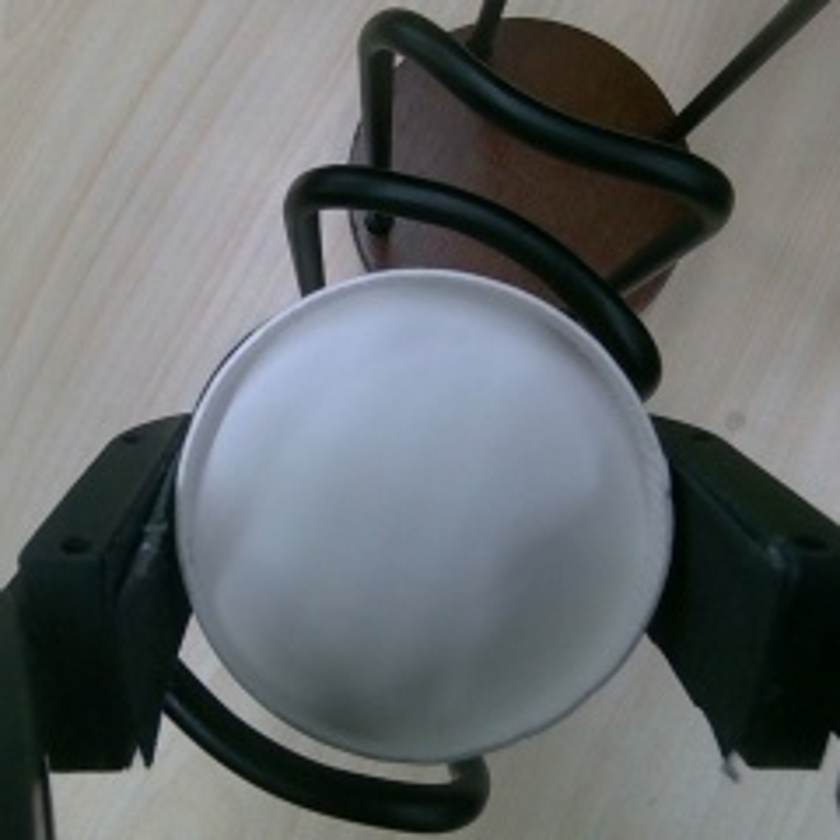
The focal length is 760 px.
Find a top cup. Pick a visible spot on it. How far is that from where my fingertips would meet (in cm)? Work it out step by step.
Where the fingertips would meet: pixel (401, 470), depth ≈ 11.4 cm
Top cup: pixel (418, 579), depth ≈ 8.3 cm
Forward = object depth − fingertip depth = 8.3 − 11.4 = -3.1 cm
Right of the fingertips ≈ -0.1 cm
Down from the fingertips ≈ 1.0 cm
Straight-line distance = √(forward² + right² + down²) = √((-3.1)² + (-0.1)² + 1.0²) = 3.3 cm
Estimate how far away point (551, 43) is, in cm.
23.6
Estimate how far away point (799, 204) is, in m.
0.244
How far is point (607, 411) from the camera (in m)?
0.083
